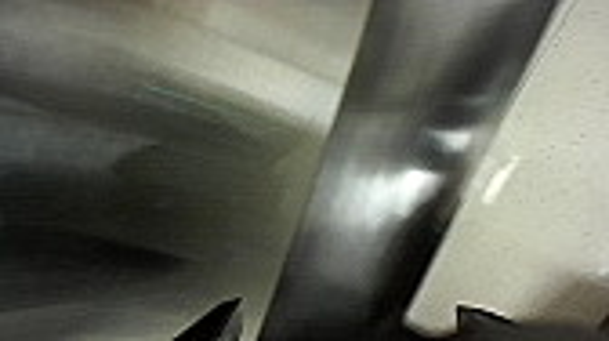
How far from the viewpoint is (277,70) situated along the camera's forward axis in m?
0.131

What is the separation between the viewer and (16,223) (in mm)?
101

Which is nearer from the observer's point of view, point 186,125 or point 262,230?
point 186,125

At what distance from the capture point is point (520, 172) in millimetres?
703

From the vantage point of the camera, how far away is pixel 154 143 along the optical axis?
0.373 ft

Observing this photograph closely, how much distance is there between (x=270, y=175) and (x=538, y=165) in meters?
0.742

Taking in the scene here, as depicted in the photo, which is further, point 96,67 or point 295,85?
point 295,85

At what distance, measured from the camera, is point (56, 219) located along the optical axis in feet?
0.347

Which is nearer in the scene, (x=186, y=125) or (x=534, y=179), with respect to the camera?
(x=186, y=125)

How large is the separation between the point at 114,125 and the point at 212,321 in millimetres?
71

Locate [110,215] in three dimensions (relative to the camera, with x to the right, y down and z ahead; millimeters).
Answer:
(-68, 16, 115)

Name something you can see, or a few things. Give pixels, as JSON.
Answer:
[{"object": "dark upright bar", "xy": [407, 172]}]

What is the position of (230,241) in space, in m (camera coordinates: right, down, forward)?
(-0.034, 0.033, 0.152)

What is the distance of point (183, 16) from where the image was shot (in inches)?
4.12

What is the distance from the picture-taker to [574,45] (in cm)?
63.5

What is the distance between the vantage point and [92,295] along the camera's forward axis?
0.123 meters

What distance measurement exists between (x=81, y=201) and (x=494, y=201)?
31.44 inches

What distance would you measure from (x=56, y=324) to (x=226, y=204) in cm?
7.4
